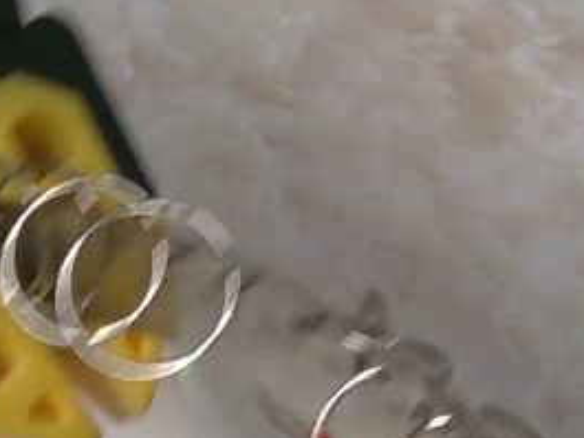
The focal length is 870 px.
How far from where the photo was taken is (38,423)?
0.14m

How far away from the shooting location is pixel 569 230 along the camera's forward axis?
1.410 ft

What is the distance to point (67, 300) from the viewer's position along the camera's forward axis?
0.14 m

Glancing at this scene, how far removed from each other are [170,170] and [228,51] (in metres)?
0.09

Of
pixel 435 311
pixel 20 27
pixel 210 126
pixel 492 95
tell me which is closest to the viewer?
pixel 20 27

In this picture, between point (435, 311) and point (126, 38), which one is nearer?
point (435, 311)

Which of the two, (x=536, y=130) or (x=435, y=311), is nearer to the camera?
(x=435, y=311)

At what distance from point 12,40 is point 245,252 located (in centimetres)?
27.1

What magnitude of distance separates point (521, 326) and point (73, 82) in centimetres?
29.1

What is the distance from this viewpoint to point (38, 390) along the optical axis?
142 mm

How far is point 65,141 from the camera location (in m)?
0.15

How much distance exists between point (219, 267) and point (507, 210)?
1.112 ft

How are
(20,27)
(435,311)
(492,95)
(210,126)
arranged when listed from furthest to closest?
(492,95) > (210,126) > (435,311) > (20,27)

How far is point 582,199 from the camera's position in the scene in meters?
0.44

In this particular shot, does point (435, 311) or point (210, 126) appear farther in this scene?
point (210, 126)

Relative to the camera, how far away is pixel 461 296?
0.40m

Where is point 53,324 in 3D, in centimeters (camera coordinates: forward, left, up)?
(14.1, 3.7, -1.7)

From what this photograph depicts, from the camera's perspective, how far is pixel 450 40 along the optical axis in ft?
1.69

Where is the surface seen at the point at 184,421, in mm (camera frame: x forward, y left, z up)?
(351, 43, -81)

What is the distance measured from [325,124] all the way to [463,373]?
0.16 meters

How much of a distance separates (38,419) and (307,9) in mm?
413

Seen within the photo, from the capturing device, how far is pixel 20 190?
0.450 ft

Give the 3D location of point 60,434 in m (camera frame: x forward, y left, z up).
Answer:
(0.145, 0.038, -0.035)
